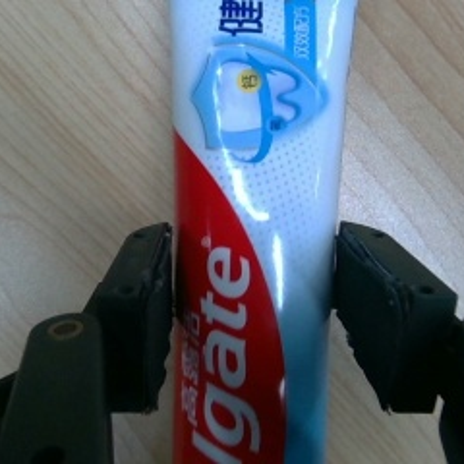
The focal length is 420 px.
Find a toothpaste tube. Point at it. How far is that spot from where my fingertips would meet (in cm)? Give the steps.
Where the fingertips would meet: pixel (250, 256), depth ≈ 11.2 cm
Toothpaste tube: pixel (260, 51), depth ≈ 8.2 cm
Forward = object depth − fingertip depth = 8.2 − 11.2 = -3.0 cm
Right of the fingertips ≈ -0.1 cm
Down from the fingertips ≈ -4.2 cm
Straight-line distance = √(forward² + right² + down²) = √((-3.0)² + (-0.1)² + (-4.2)²) = 5.2 cm
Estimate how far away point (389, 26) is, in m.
0.122
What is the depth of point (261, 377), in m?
0.079
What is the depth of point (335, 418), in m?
0.125
